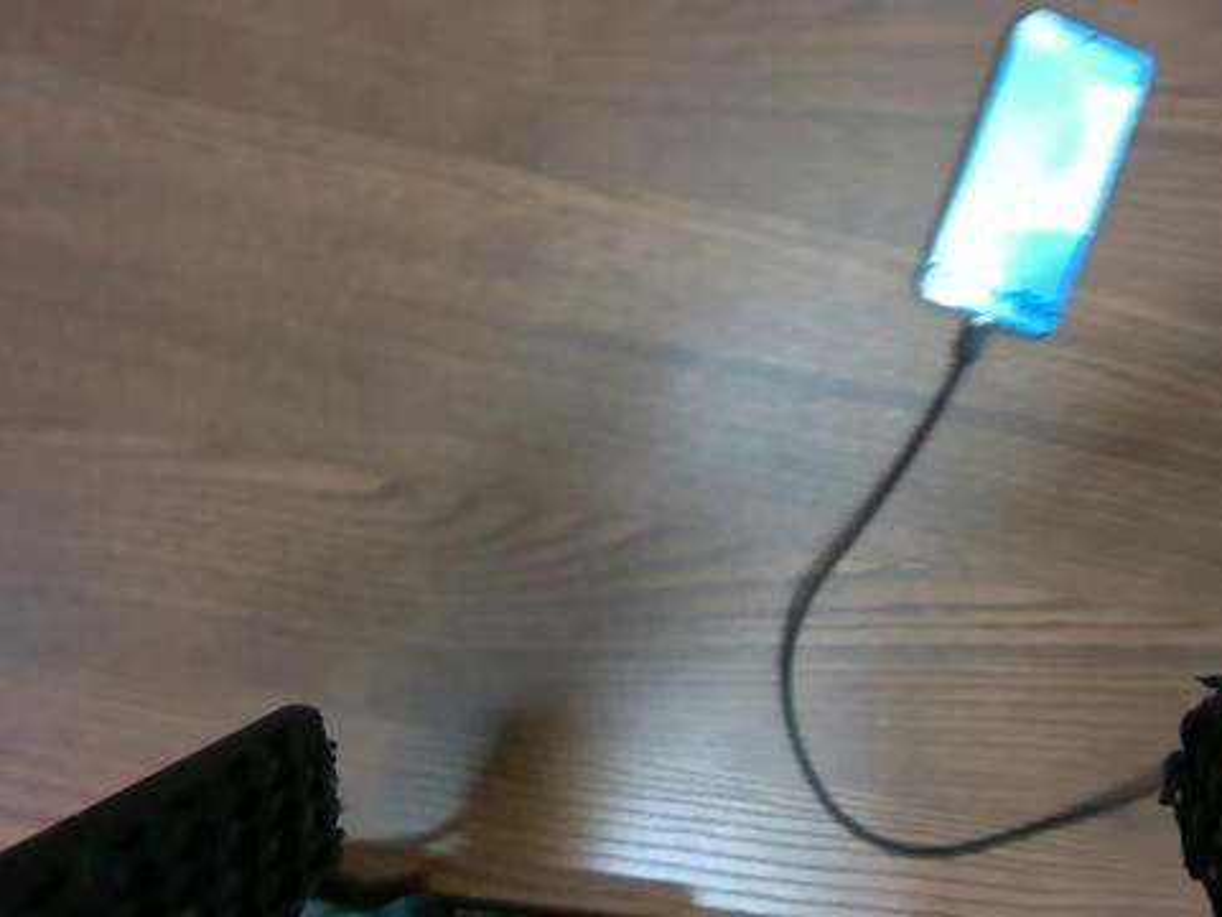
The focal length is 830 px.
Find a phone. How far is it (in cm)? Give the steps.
Position in the image: (1073, 80)
Endpoints: (972, 149), (1105, 200)
Size in pixels = √((1105 − 972)² + (200 − 149)²) = 142 px
True size ≈ 7.5 cm
Depth = focal length × true size ÷ size in pixels = 830 × 7.5 ÷ 142 = 43.8 cm
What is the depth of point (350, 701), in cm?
41.2
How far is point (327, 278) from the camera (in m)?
0.402
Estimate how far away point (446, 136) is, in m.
0.405
